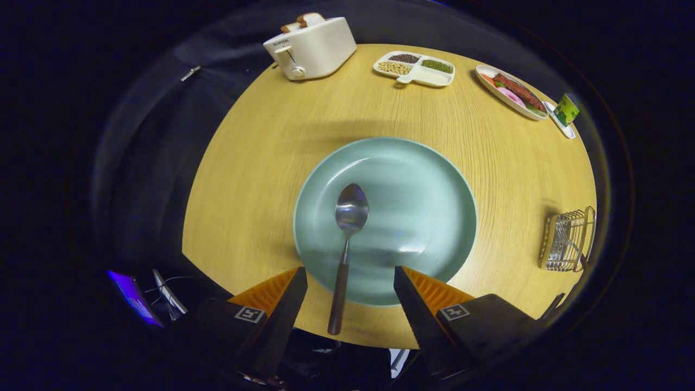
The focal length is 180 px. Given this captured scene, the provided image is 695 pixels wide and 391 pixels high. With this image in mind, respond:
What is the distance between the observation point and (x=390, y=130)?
0.771 feet

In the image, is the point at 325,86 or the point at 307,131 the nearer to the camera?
the point at 307,131

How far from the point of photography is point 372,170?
215mm

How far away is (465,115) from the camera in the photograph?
216 millimetres

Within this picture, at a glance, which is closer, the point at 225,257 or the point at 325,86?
the point at 225,257

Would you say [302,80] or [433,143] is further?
[302,80]

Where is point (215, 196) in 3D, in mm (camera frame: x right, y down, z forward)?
(-267, -15, 275)

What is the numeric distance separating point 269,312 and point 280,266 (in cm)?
16.4

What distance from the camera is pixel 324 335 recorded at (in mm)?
196

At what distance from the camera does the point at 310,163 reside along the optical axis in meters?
0.24

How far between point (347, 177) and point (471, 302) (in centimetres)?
19.4

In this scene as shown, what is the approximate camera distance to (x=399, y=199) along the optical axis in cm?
20.3

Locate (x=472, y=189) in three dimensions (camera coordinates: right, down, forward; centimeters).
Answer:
(15.7, -2.0, 19.3)

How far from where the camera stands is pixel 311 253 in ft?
0.65

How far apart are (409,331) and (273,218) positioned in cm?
26.8

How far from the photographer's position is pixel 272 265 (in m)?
0.23

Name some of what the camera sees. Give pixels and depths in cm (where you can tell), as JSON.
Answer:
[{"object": "round wooden tabletop", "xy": [260, 179], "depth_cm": 25.7}, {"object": "glowing screen", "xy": [133, 296]}]

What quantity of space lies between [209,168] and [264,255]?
10.69 inches
